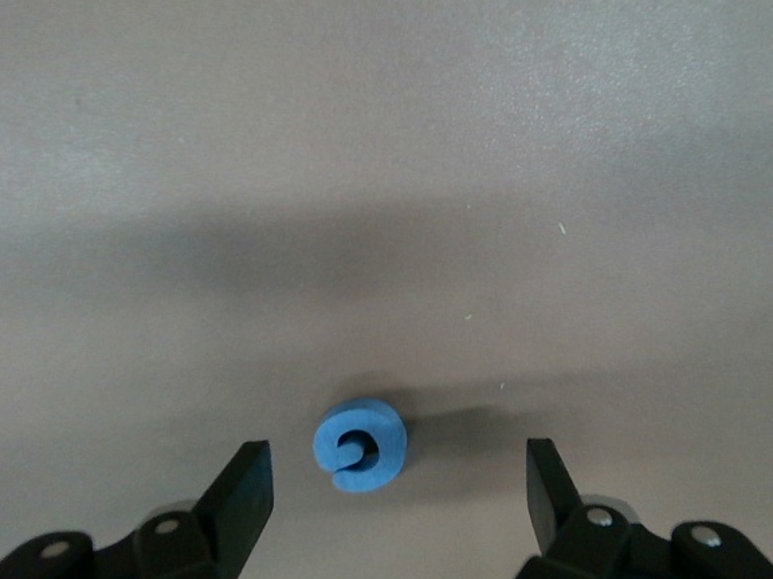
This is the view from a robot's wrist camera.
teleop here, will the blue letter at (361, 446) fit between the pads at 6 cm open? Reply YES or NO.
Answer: YES
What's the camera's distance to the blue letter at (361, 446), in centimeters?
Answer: Roughly 18.0 cm
